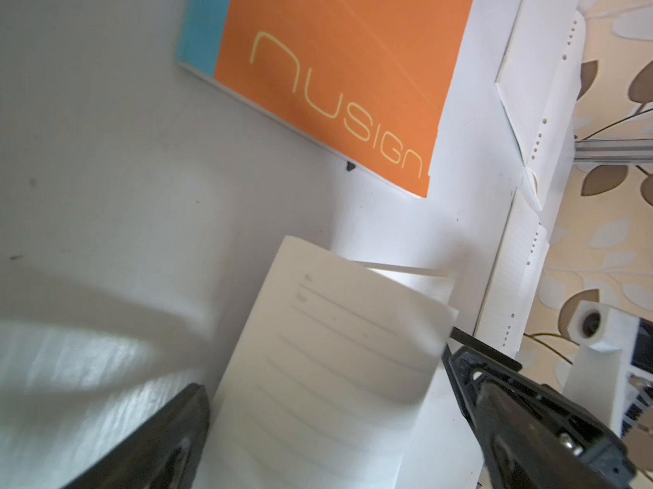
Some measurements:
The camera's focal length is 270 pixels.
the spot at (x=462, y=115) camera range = 20.7 centimetres
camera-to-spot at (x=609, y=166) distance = 54.5 centimetres
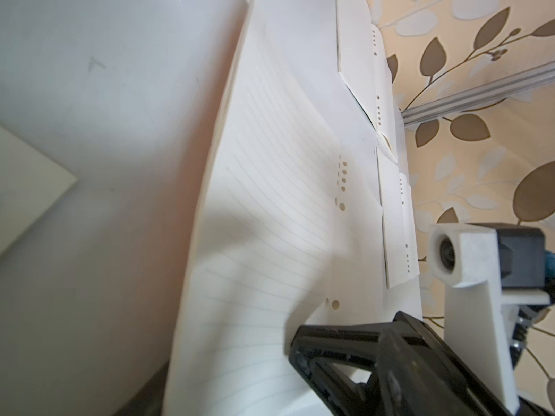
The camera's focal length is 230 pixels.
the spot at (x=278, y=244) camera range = 13.4 centimetres
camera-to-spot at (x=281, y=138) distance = 14.5 centimetres
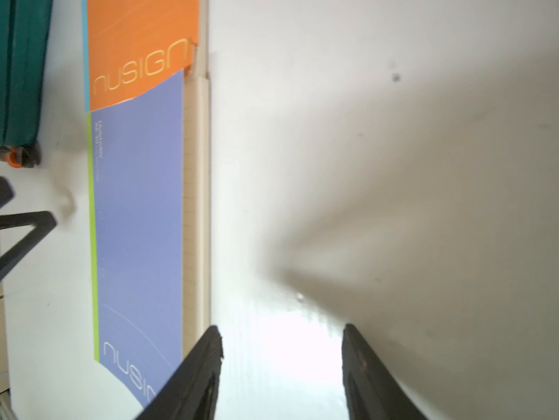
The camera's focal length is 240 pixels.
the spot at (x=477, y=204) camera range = 7.8 centimetres
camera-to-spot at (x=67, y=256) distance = 23.5 centimetres
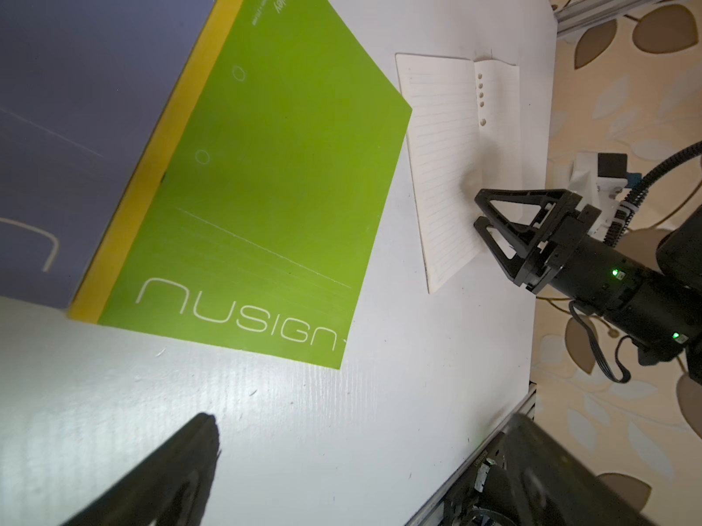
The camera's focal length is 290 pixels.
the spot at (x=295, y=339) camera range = 19.6 centimetres
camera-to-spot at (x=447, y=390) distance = 35.1 centimetres
